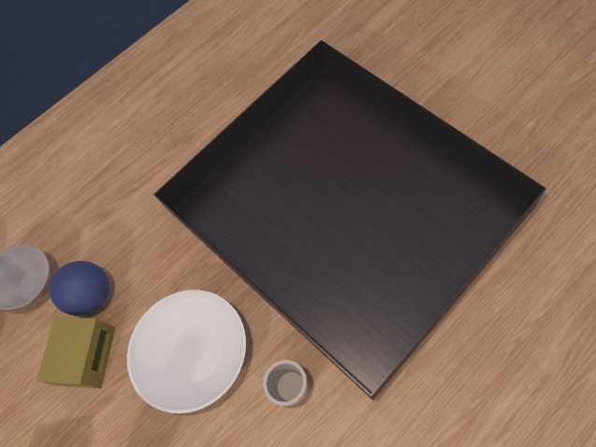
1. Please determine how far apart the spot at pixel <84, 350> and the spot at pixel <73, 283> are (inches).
3.1 inches
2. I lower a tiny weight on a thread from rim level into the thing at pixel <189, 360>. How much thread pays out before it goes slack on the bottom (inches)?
1.2 inches
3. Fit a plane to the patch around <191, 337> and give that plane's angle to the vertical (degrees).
90 degrees
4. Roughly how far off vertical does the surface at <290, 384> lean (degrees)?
90 degrees
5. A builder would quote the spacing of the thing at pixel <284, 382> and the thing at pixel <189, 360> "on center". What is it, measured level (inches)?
4.8 inches
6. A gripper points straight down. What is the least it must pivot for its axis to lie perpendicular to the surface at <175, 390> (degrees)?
36 degrees
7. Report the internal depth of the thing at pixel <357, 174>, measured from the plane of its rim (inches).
2.0 inches
